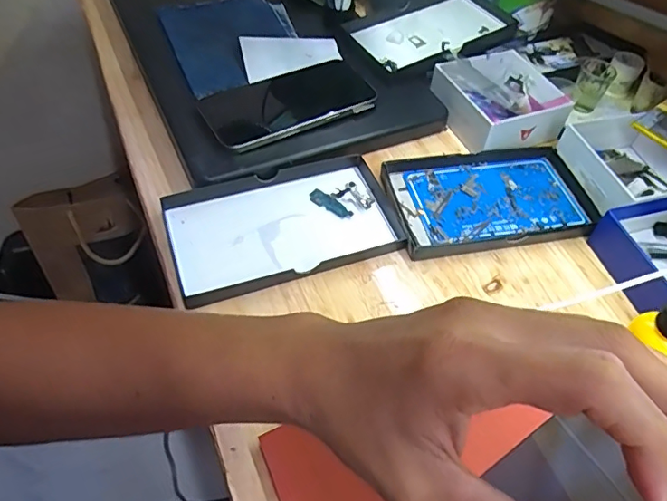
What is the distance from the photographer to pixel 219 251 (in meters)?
0.41

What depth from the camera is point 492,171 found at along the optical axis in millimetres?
475

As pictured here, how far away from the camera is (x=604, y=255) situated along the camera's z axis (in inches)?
17.00

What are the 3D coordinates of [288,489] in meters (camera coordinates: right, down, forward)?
(-0.026, 0.138, 0.312)

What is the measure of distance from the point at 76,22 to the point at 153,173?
46.2 centimetres

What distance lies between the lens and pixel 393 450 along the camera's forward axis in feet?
0.60

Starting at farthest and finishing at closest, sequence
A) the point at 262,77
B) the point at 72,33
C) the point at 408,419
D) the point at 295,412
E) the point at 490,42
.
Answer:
the point at 72,33 > the point at 490,42 > the point at 262,77 > the point at 295,412 > the point at 408,419

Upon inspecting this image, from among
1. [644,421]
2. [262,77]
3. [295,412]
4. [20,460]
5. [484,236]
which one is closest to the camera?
[644,421]

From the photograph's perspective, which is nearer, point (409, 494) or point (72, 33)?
point (409, 494)

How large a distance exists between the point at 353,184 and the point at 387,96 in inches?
4.24

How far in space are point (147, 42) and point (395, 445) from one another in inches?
20.79

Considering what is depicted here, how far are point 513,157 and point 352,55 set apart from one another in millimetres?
206

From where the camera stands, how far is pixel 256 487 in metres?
0.31

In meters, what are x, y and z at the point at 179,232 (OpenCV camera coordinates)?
(-0.122, -0.015, 0.424)

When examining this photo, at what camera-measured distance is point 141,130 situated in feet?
1.62

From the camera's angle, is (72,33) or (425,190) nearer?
(425,190)

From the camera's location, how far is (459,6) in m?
0.61

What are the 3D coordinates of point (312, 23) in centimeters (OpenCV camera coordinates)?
(-2.4, -26.0, 58.3)

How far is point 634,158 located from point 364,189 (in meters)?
0.29

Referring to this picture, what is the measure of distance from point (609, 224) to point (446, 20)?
319mm

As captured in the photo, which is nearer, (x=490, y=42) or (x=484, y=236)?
(x=484, y=236)

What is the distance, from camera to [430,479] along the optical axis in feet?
0.59

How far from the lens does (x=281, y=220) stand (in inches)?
17.13
